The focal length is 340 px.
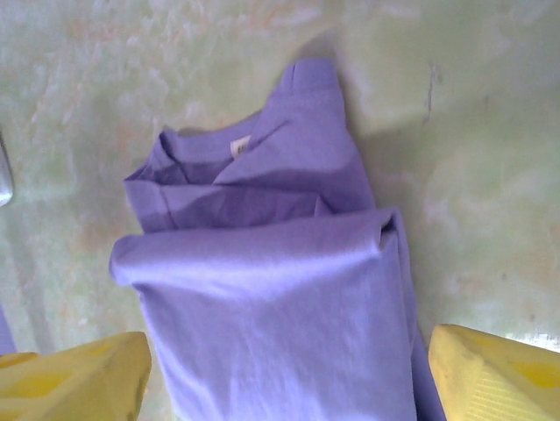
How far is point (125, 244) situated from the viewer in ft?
0.839

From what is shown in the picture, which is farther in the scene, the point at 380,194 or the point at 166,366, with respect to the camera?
the point at 166,366

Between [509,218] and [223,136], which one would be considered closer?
[509,218]

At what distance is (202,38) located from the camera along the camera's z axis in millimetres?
226

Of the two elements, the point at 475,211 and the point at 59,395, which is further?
the point at 475,211

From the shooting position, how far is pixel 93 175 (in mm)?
338

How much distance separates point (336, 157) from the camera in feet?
0.593

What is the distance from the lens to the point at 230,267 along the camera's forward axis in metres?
0.193

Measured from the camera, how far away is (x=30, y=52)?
352mm

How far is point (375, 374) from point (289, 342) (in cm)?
5.4

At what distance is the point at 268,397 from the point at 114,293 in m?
0.233

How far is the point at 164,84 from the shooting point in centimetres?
25.5

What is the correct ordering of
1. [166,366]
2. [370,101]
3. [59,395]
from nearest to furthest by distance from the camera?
1. [59,395]
2. [370,101]
3. [166,366]

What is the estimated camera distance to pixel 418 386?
0.178 meters

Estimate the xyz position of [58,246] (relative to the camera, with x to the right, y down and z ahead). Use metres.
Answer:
(-0.272, 0.044, 0.417)

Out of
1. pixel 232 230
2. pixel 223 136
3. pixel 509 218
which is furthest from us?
pixel 223 136

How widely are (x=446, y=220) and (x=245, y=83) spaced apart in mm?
143

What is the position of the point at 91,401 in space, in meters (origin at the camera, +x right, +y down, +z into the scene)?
(-0.038, 0.039, 0.069)

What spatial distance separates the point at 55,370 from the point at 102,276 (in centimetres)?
33.6

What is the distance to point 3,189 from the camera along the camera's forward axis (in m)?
0.443

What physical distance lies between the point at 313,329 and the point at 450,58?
0.492ft

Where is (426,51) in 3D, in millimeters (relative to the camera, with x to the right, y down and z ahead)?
(68, -74, 157)

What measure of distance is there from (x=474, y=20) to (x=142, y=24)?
22.4 cm
